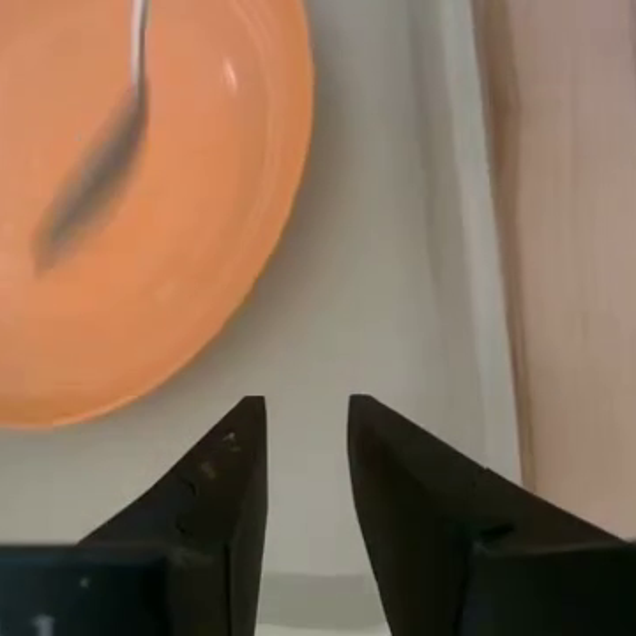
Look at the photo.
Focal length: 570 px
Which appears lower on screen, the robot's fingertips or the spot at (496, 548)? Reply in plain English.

The spot at (496, 548) is lower in the image.

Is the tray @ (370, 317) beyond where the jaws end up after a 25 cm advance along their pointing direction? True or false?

false

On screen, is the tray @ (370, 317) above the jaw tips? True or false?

True.

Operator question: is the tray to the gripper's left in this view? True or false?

false

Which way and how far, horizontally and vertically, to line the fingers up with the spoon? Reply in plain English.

Aiming the tool tip at the spoon without moving forward requires 8.7 cm to the left and 2.6 cm up.

